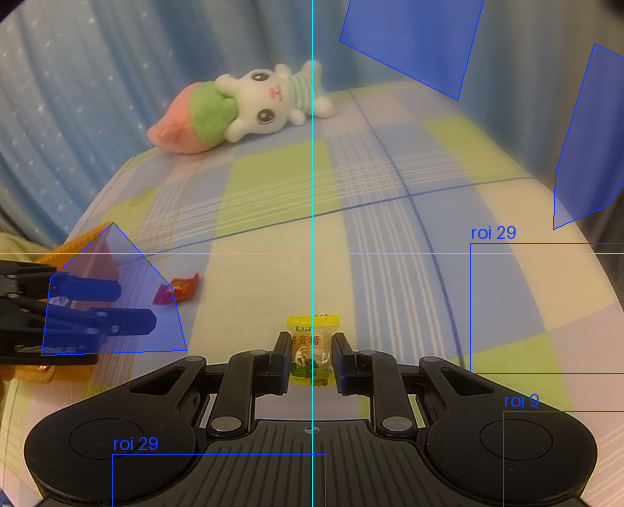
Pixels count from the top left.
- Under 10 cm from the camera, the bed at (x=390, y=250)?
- Nope
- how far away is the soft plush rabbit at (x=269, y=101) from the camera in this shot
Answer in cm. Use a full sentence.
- The photo places the soft plush rabbit at (x=269, y=101) at a depth of 41.8 cm.
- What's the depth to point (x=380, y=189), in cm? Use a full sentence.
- Judging by eye, point (x=380, y=189) is 30.5 cm from the camera.
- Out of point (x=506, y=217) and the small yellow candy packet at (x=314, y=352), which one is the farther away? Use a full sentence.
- Measured from the camera, the farther of point (x=506, y=217) and the small yellow candy packet at (x=314, y=352) is point (x=506, y=217).
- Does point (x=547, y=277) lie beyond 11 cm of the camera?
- Yep
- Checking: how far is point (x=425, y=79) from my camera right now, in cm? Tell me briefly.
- The range from the camera to point (x=425, y=79) is 57.0 cm.
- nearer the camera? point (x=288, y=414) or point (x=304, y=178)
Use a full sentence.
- Between point (x=288, y=414) and point (x=304, y=178), the one that comes first in depth is point (x=288, y=414).
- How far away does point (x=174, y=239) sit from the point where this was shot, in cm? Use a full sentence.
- From where the picture was taken, point (x=174, y=239) is about 34.6 cm away.
